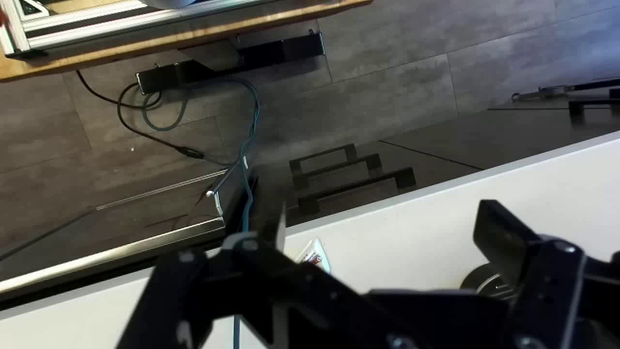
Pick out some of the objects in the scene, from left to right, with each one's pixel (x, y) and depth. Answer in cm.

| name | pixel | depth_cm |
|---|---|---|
| aluminum profile frame | [54, 31] | 52.9 |
| black metal bracket | [179, 74] | 124.8 |
| black metal bracket | [350, 150] | 109.6 |
| black metal bracket | [373, 163] | 87.6 |
| black metal bracket | [405, 178] | 64.8 |
| black metal bracket | [576, 108] | 87.5 |

